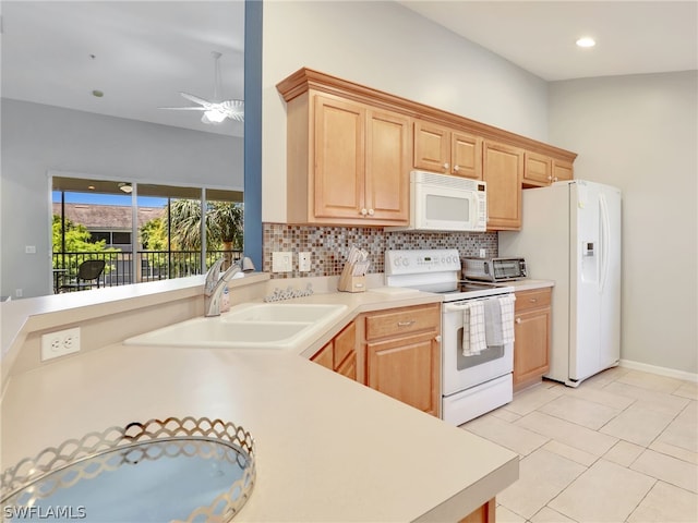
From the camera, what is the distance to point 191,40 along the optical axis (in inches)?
157

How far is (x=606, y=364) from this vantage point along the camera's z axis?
3.66 metres

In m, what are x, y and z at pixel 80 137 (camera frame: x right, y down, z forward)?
(-4.11, -1.89, 6.04)

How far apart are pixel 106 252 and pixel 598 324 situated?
6.89 meters

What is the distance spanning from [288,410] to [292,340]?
0.50 meters

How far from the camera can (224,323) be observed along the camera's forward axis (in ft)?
5.56

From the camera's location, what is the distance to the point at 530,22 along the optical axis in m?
3.15

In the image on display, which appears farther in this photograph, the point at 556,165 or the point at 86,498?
the point at 556,165

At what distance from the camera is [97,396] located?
0.89 meters

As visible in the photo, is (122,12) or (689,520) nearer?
(689,520)

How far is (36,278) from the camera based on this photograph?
5.77 m

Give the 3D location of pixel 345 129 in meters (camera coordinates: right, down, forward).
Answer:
(-0.02, -0.80, 2.38)

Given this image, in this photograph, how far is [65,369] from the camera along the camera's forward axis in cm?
106

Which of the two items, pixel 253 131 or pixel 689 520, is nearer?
pixel 689 520

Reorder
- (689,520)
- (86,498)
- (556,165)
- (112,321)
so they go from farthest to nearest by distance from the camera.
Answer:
(556,165) > (689,520) > (112,321) > (86,498)

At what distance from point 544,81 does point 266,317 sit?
13.6ft

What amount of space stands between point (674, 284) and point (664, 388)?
3.09ft

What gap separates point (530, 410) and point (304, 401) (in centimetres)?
262

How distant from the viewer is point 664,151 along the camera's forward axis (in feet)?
11.9

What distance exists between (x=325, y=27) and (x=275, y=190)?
119 centimetres

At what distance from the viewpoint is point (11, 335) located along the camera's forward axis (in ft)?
3.00

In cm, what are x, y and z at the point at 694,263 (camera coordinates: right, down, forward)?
(304, 1, 349)

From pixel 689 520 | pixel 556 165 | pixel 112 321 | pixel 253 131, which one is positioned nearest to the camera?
pixel 112 321
